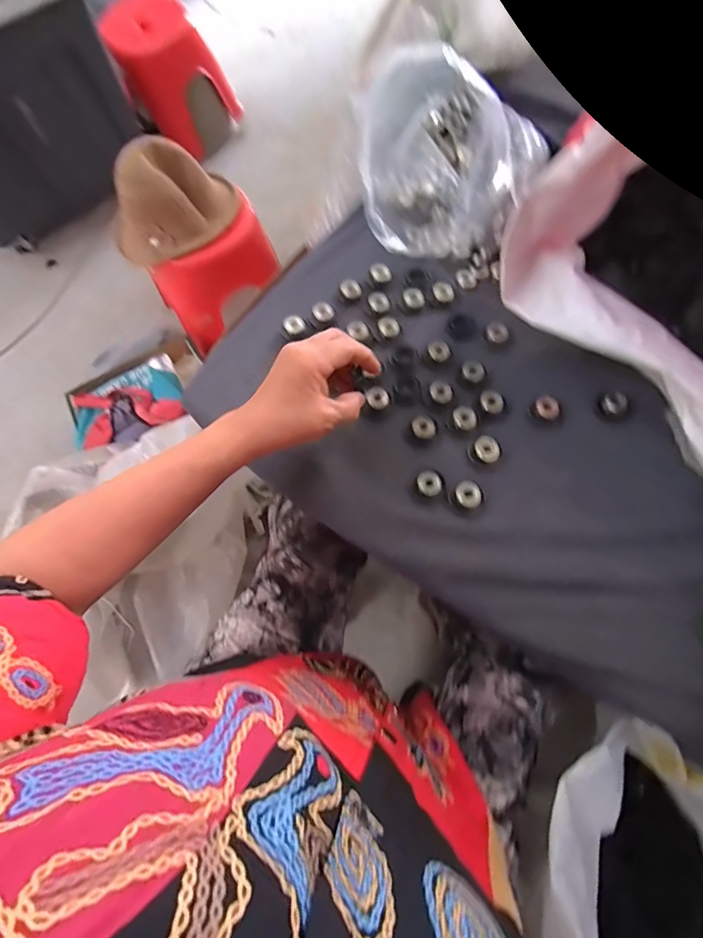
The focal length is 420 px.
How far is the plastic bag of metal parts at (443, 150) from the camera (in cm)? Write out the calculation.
Edge pixels: (446, 43), (446, 259)
Actual size ≈ 24.6 cm
Apparent size = 259 - 43 = 216 px
Depth = focal length · actual size / apparent size = 420 · 24.6 / 216 = 47.8 cm
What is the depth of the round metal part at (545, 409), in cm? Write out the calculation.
Edge pixels: (529, 409), (562, 409)
Actual size ≈ 3.3 cm
Apparent size = 562 - 529 = 33 px
Depth = focal length · actual size / apparent size = 420 · 3.3 / 33 = 42.0 cm
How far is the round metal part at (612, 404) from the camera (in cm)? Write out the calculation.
Edge pixels: (597, 404), (630, 404)
Actual size ≈ 3.3 cm
Apparent size = 630 - 597 = 33 px
Depth = focal length · actual size / apparent size = 420 · 3.3 / 33 = 42.0 cm
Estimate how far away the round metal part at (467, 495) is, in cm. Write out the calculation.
Edge pixels: (454, 495), (483, 495)
Actual size ≈ 2.6 cm
Apparent size = 483 - 454 = 29 px
Depth = focal length · actual size / apparent size = 420 · 2.6 / 29 = 37.7 cm
